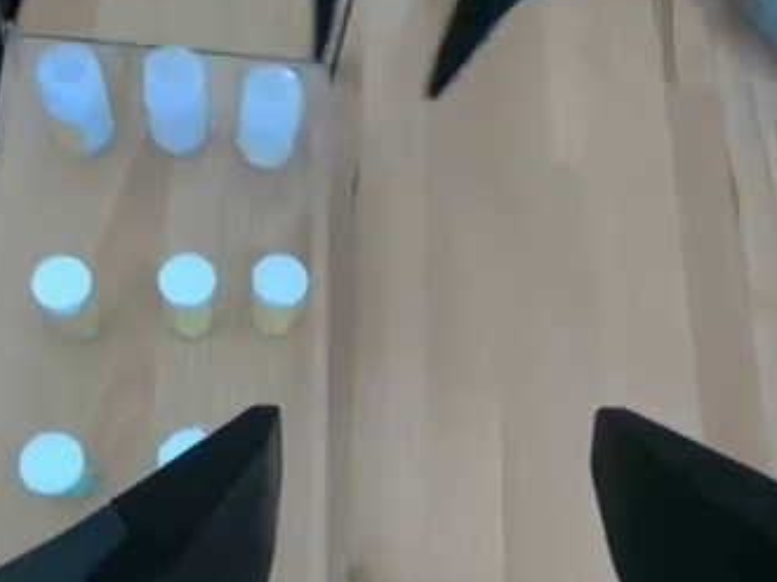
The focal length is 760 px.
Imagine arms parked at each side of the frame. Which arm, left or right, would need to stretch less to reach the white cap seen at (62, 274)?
Left

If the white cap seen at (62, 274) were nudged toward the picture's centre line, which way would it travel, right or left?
Right

